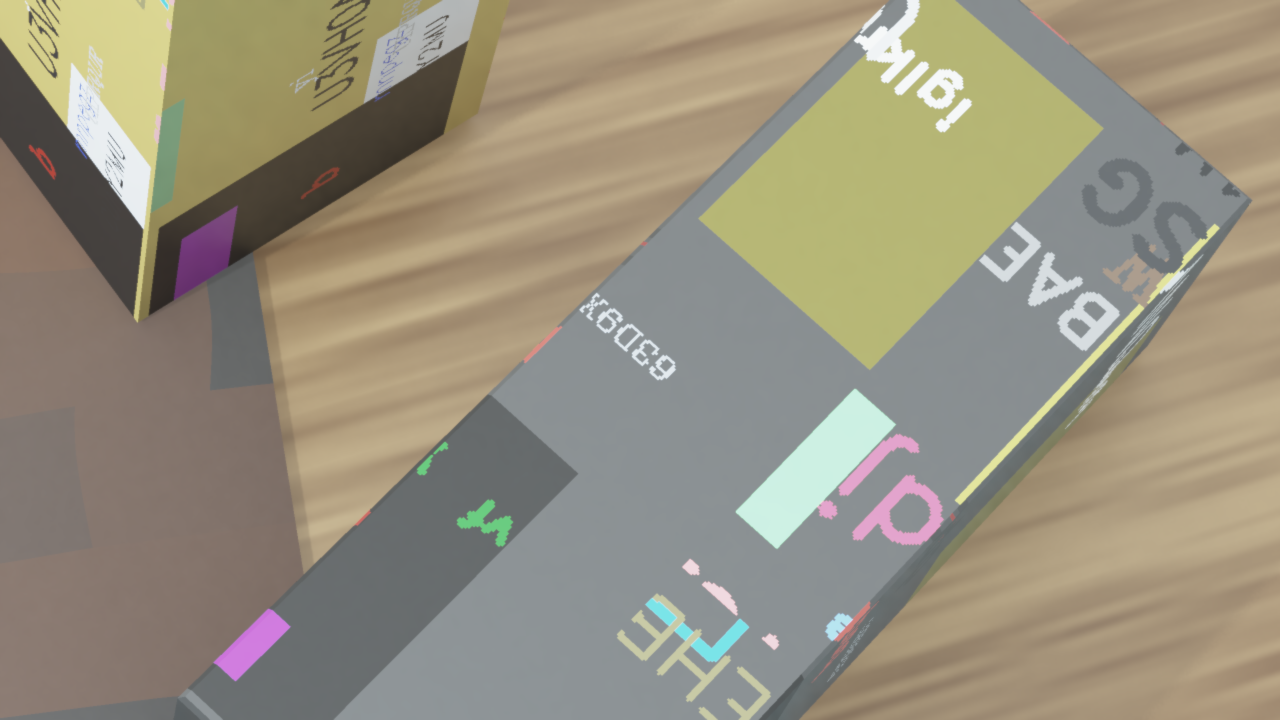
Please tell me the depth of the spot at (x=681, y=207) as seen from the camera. It's about 65.6 centimeters away.
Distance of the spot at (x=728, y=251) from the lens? The spot at (x=728, y=251) sits about 65.4 centimeters away.
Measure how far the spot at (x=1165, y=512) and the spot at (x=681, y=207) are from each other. Estimated: 12.2 centimeters.
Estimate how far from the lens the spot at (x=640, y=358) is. About 64.4 centimeters from the camera.
